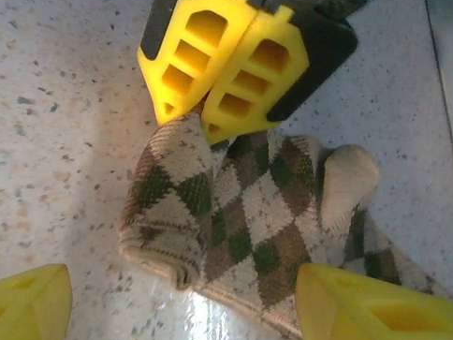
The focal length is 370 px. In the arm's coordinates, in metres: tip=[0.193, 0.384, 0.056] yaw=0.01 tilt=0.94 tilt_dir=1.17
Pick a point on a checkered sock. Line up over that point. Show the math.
Checkered sock: at (252, 218)
Spot straight below the gripper: (124, 285)
Error right in the picture ≈ 0.052 m
Error up in the picture ≈ 0.026 m
Picture right, in the arm's axes = (cos(yaw), sin(yaw)) = (cos(0.01), sin(0.01)) = (1.000, 0.010)
Picture up, in the arm's axes = (-sin(yaw), cos(yaw)) = (-0.010, 1.000)
Move = error right * picture right + error up * picture up = 0.052 * (1.000, 0.010) + 0.026 * (-0.010, 1.000) = (0.052, 0.027) m
New position = tip + move = (0.193, 0.384) + (0.052, 0.027) = (0.245, 0.411) m
Length of the move = sqrt(0.052^2 + 0.027^2) = 0.059 m
Lined up before the move (within 0.02 m)? 0.059 >= 0.02, so no
